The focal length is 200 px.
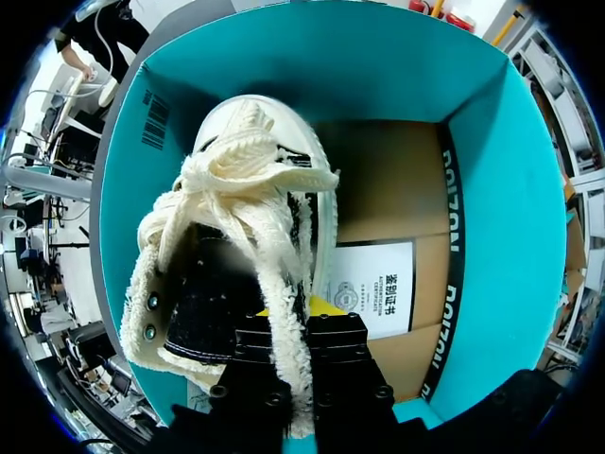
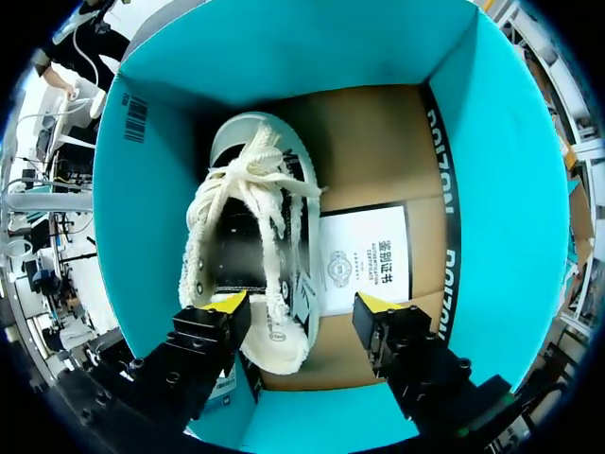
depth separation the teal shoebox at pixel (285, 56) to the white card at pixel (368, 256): 7.9 cm
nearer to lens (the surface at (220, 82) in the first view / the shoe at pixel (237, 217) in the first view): the shoe at pixel (237, 217) in the first view
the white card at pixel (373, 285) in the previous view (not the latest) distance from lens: 19.9 cm
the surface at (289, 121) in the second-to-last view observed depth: 11.2 cm
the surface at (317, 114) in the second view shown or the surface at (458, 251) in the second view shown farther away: the surface at (317, 114) in the second view shown
